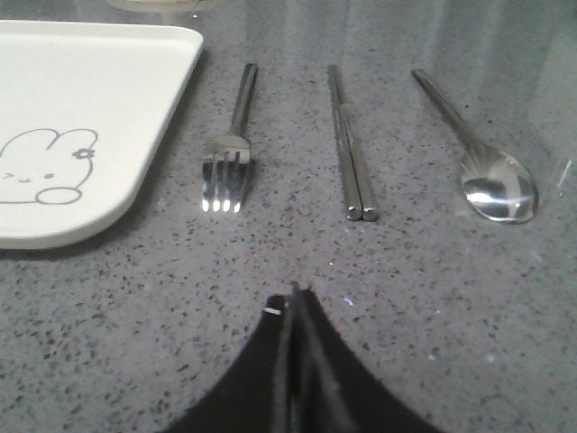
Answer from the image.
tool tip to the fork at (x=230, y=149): 5.1 inches.
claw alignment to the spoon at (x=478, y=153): Right 4.2 inches / up 0.4 inches.
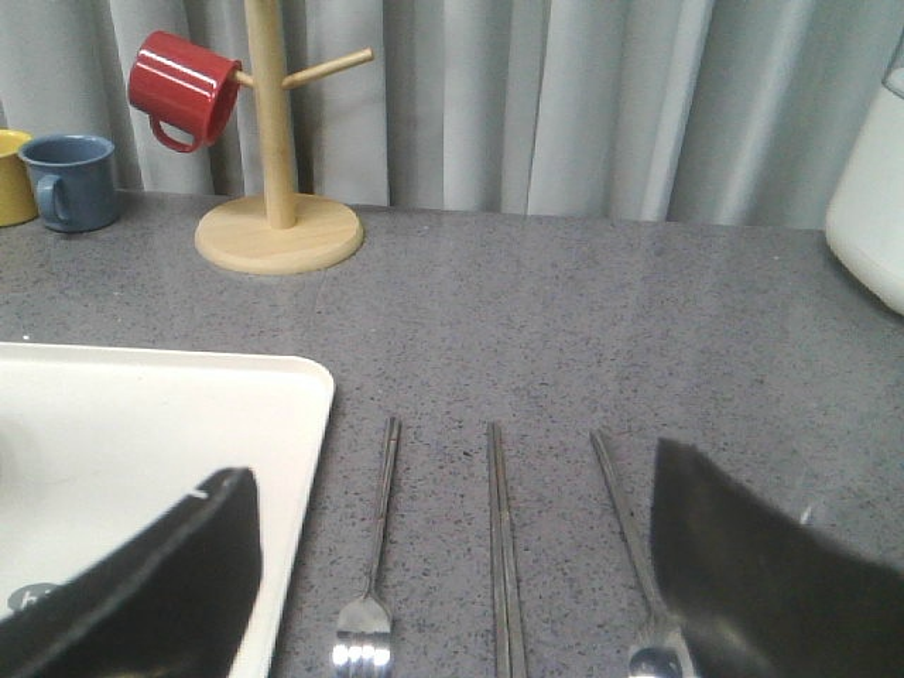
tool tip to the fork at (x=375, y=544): 10.4 inches.
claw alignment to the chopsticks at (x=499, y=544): Right 0.9 inches / down 6.6 inches.
